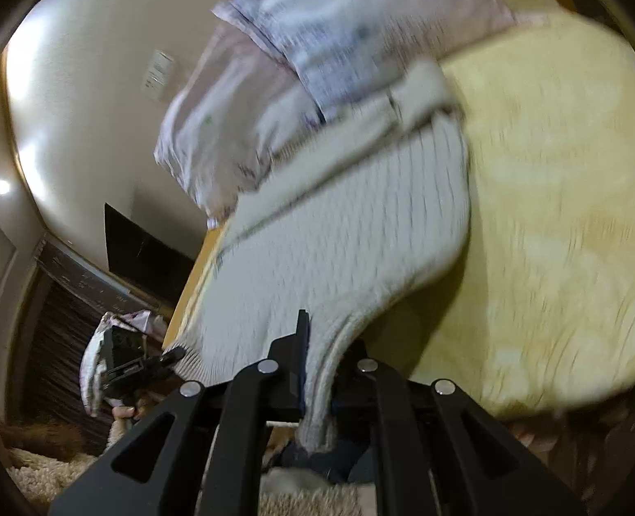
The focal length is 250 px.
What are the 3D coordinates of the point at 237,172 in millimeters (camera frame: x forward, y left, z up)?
(570, 196, 209)

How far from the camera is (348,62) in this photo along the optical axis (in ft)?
1.049

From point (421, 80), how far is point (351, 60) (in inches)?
6.43

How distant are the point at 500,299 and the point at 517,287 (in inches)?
0.50

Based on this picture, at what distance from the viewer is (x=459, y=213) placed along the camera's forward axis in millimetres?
152

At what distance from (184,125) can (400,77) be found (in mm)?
492

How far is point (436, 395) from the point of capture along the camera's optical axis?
0.222ft

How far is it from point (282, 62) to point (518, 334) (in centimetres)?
55.0

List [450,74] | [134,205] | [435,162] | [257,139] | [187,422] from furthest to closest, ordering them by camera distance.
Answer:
[134,205], [257,139], [450,74], [435,162], [187,422]

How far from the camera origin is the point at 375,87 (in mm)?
342

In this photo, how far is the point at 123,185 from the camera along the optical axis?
889mm

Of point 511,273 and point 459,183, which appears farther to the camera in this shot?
point 459,183

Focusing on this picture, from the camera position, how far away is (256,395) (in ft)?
0.226

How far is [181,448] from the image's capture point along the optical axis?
0.045 m

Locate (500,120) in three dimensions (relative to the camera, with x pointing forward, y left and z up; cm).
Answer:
(16.7, -17.5, 13.1)

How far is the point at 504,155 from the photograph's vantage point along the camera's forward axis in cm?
15.3

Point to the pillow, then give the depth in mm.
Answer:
(277, 91), 428 mm

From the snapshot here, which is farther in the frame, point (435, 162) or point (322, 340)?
point (435, 162)
